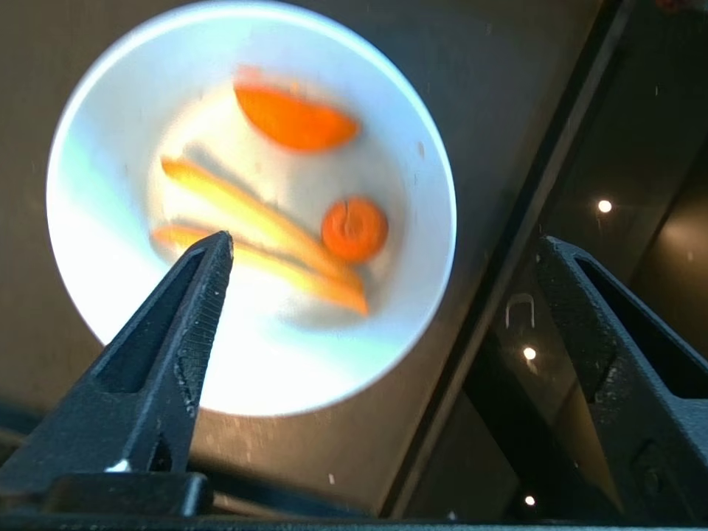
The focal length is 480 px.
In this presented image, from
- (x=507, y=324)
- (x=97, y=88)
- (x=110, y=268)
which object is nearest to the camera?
(x=97, y=88)

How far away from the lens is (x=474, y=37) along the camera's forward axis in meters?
0.162

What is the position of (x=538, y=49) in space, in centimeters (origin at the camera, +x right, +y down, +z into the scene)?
(6.4, -7.5, 16.4)

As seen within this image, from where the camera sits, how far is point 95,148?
0.154 meters

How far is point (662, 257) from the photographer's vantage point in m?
0.185

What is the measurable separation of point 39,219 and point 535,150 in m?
0.188

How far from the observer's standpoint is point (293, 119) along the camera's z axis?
0.544ft

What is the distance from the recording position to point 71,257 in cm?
15.0

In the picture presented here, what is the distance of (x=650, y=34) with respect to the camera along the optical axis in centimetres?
16.7

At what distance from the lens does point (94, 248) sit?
159mm

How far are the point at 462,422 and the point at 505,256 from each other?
7.3cm

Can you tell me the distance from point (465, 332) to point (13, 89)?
190 millimetres

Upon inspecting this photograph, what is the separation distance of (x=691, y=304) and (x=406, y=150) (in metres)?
0.134

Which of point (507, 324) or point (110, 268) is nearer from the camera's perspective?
point (110, 268)

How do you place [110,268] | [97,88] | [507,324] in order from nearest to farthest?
[97,88] → [110,268] → [507,324]

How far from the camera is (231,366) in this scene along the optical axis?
0.165m

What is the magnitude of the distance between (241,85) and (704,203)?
178 millimetres

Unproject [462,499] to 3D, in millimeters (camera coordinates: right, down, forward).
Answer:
(48, 104, 208)

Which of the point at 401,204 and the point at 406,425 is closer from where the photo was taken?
the point at 401,204

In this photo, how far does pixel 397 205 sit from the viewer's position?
173mm

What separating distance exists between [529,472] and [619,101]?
6.08 inches

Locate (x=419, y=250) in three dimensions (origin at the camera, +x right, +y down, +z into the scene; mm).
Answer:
(22, -5, 162)
